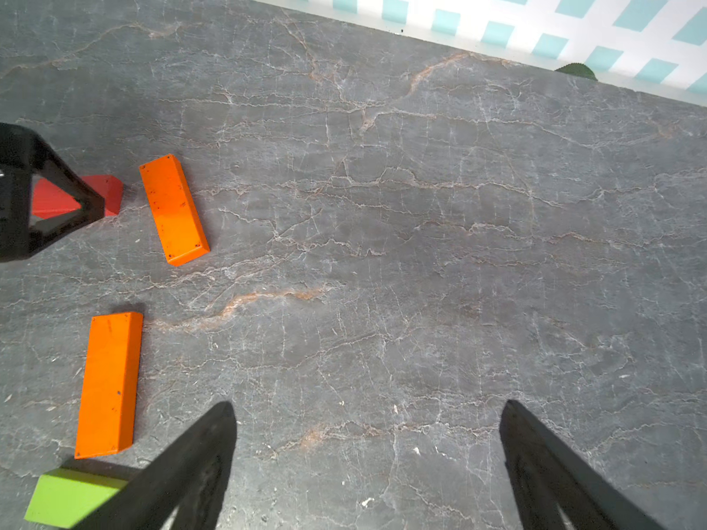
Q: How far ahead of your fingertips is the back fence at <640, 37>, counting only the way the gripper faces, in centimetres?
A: The axial distance from the jaws to the back fence at <640, 37> is 31.6 cm.
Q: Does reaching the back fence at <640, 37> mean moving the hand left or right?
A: In this image, the back fence at <640, 37> sits on the gripper's right.
